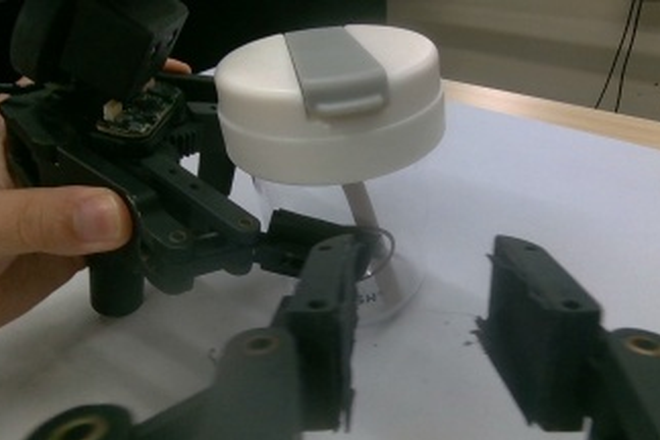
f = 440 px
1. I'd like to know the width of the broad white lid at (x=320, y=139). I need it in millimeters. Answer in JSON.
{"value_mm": 72}
